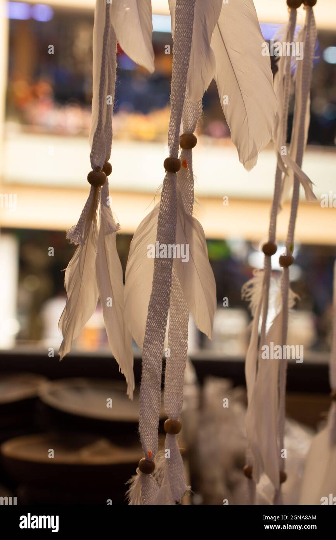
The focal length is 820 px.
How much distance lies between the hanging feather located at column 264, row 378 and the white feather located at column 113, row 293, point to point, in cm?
Roughly 11.5 centimetres
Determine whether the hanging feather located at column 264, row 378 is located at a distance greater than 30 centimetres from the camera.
Yes
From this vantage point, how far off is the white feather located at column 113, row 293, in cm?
Roughly 44.6 centimetres
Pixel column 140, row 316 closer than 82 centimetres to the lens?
Yes
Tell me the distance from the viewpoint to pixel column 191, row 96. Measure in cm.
Roughly 43.2 centimetres
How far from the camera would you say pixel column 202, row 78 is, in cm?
Roughly 43.1 centimetres
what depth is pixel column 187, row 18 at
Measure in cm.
Roughly 40.8 centimetres
